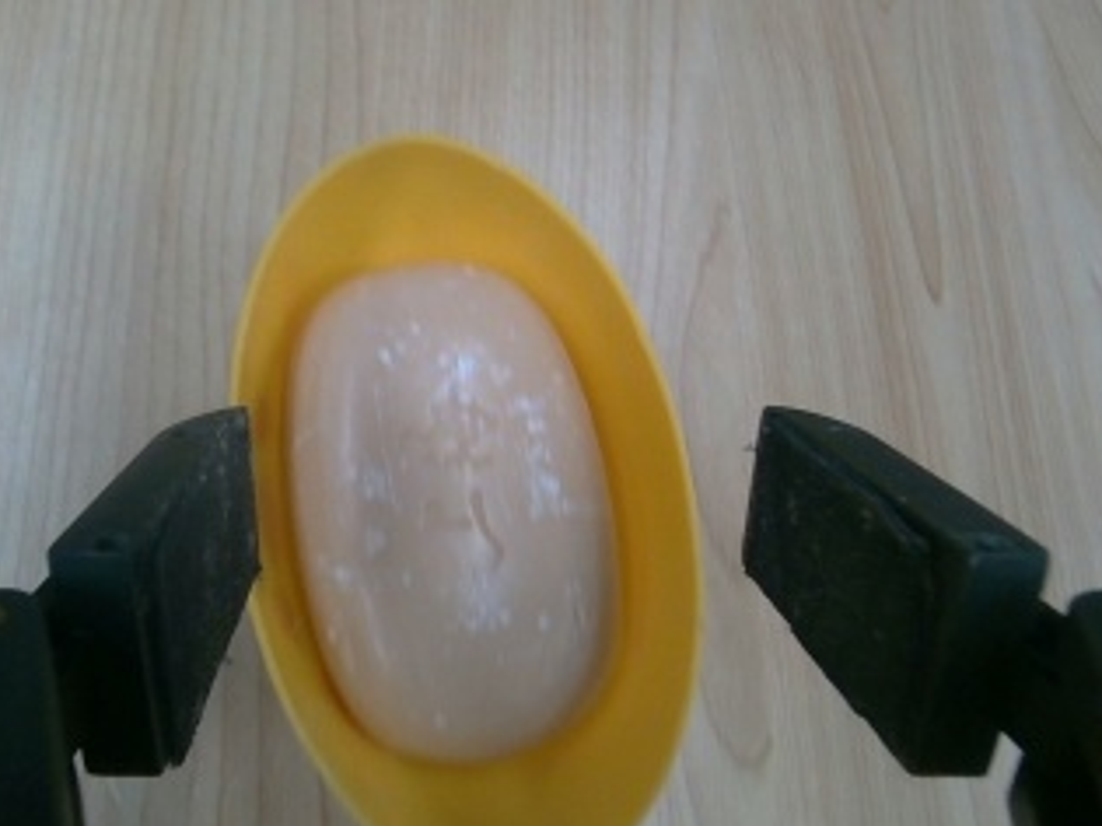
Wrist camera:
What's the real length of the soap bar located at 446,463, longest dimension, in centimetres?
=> 8.5 centimetres
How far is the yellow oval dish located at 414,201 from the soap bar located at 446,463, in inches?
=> 2.0 inches
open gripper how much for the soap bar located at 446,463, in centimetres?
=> 5.3 centimetres
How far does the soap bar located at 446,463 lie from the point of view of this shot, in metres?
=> 0.128 metres
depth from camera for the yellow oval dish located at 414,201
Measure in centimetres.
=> 14.4 centimetres
